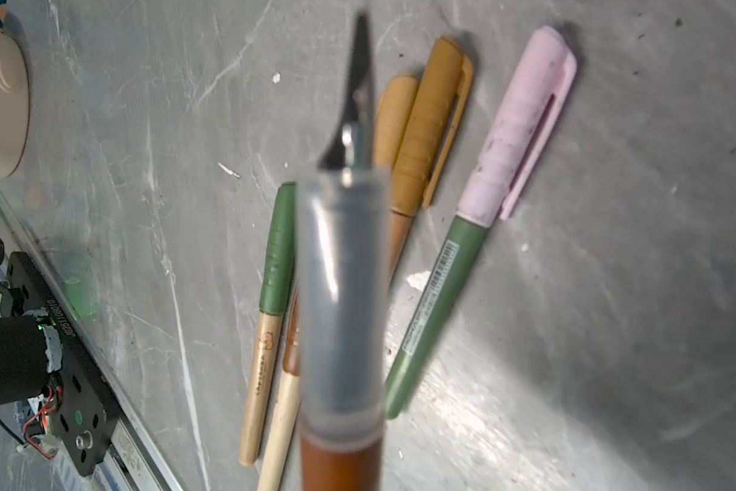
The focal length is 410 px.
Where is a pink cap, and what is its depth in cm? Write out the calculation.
Position in the image: (524, 119)
Opposite edges: (494, 117), (546, 140)
Span in pixels = √((546 − 494)² + (140 − 117)²) = 57 px
True span ≈ 1.8 cm
Depth = focal length × true span ÷ span in pixels = 410 × 1.8 ÷ 57 = 12.9 cm
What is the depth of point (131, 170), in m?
0.27
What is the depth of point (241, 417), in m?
0.22
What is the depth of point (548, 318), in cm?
13.6
